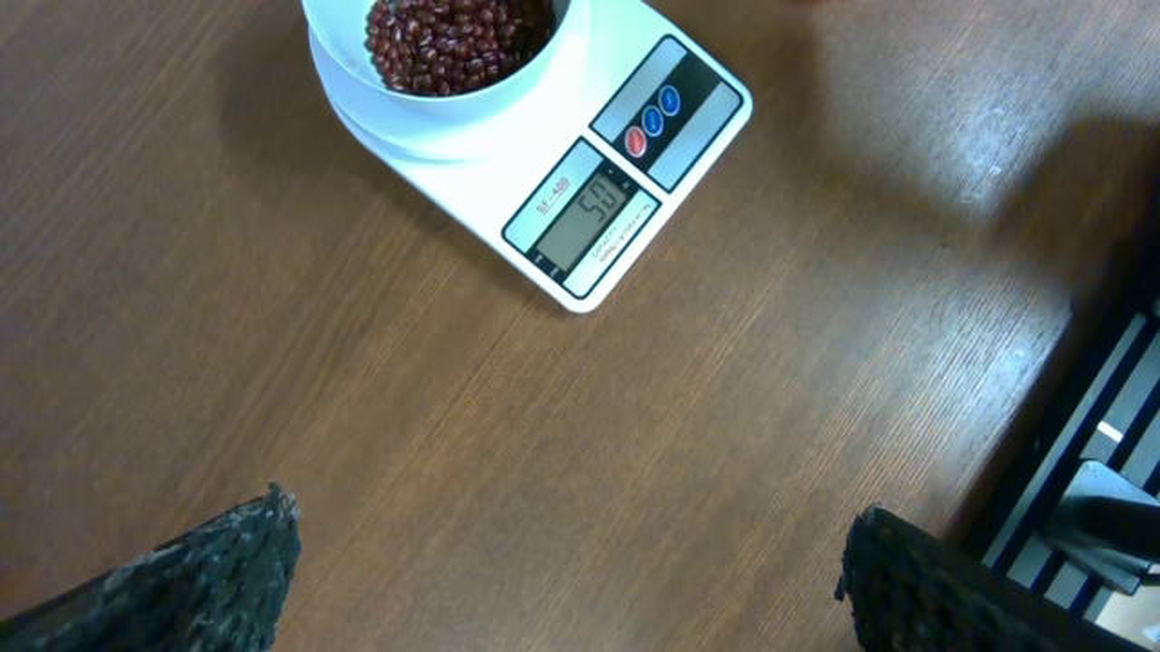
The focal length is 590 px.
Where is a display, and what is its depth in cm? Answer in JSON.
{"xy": [599, 205], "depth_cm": 30.6}
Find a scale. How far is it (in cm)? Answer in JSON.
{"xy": [566, 171], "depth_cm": 30.5}
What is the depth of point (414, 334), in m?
0.32
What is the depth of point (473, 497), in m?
0.31
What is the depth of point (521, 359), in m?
0.32
